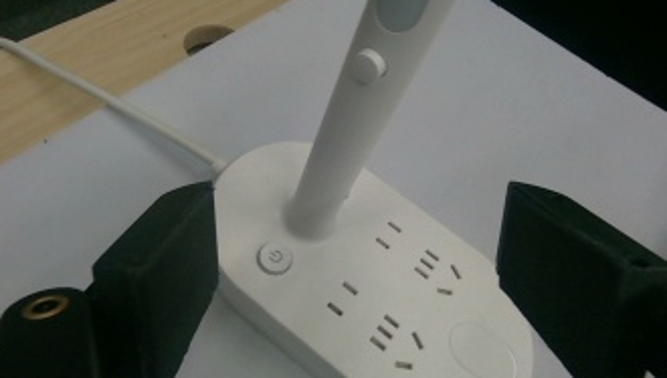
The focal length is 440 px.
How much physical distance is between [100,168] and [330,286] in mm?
144

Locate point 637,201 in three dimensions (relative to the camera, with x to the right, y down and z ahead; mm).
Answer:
(231, 9, 339)

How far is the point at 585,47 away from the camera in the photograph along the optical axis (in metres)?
0.487

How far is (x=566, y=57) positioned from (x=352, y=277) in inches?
13.53

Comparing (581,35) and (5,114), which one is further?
(581,35)

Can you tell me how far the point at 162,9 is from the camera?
1.145 feet

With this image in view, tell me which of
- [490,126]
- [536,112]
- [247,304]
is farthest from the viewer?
[536,112]

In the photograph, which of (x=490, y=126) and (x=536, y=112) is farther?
(x=536, y=112)

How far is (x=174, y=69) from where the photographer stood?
290 millimetres

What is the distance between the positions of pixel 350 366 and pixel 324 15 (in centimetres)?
28.0

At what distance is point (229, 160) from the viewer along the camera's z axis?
10.42 inches

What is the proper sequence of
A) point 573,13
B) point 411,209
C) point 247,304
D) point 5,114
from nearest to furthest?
1. point 247,304
2. point 411,209
3. point 5,114
4. point 573,13

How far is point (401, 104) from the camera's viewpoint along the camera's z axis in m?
0.328

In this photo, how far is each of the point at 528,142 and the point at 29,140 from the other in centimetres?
34.6

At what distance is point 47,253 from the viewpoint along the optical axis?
20.8 centimetres

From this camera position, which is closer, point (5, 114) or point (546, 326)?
point (546, 326)

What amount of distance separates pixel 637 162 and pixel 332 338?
1.030ft

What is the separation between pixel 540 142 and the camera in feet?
1.138

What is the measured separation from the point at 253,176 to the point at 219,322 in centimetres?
7.4

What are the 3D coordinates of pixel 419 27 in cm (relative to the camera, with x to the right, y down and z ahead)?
(2.3, -4.3, 11.5)

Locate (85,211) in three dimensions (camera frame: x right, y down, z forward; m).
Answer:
(-0.129, 0.012, 0.224)

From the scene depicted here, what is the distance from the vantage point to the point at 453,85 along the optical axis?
355mm

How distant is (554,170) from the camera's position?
13.12 inches
